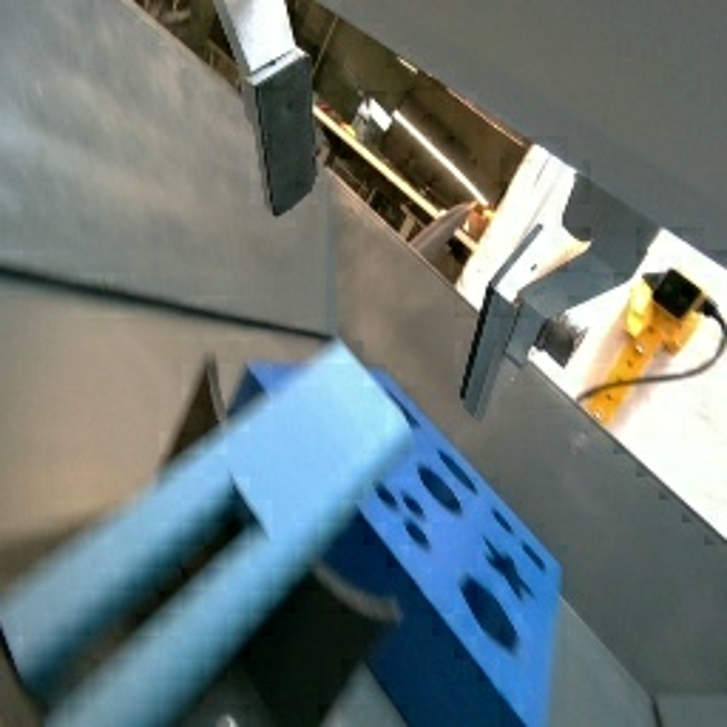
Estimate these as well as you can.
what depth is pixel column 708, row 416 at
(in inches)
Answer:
Close to 20.7 inches.
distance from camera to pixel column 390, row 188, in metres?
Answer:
Its depth is about 3.248 metres.
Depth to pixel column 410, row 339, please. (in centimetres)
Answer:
Roughly 62.0 centimetres.
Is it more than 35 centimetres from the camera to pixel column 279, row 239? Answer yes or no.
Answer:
yes
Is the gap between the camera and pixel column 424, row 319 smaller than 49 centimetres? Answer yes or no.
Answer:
no
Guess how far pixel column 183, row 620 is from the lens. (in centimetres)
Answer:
Close to 14.3 centimetres.
